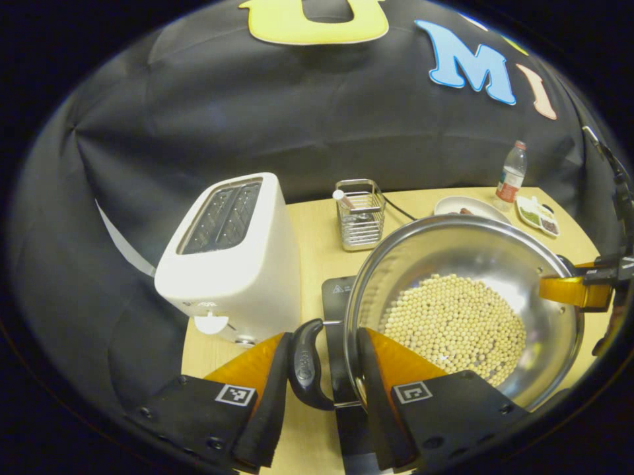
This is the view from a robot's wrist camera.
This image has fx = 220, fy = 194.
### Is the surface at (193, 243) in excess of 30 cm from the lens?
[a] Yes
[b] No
b

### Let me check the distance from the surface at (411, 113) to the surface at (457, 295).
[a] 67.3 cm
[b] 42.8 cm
b

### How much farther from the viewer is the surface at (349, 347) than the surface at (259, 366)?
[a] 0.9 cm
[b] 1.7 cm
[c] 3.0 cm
c

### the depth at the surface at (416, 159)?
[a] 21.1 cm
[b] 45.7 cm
b

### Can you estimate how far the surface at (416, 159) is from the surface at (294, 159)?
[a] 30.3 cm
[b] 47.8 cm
a

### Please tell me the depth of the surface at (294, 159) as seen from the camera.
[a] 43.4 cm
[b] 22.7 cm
a

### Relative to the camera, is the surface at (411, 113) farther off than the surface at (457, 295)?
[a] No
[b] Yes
b

